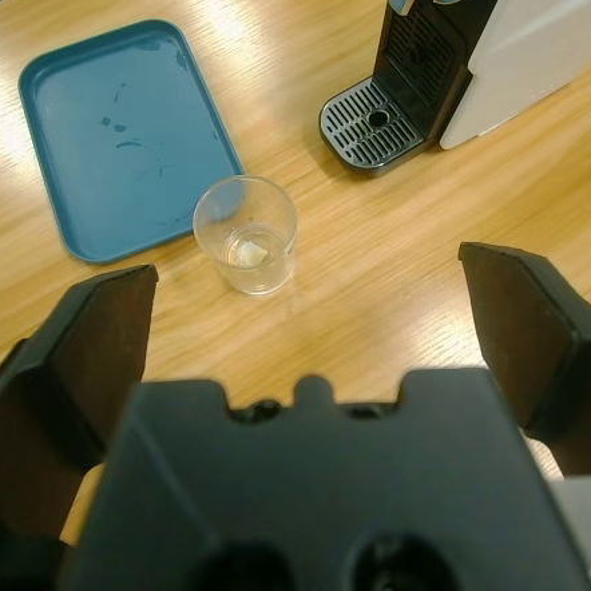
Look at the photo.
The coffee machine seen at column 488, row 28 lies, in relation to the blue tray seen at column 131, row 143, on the right side of it in the image.
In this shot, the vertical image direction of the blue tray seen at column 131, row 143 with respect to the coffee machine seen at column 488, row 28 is down.
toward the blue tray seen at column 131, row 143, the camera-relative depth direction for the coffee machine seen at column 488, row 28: farther
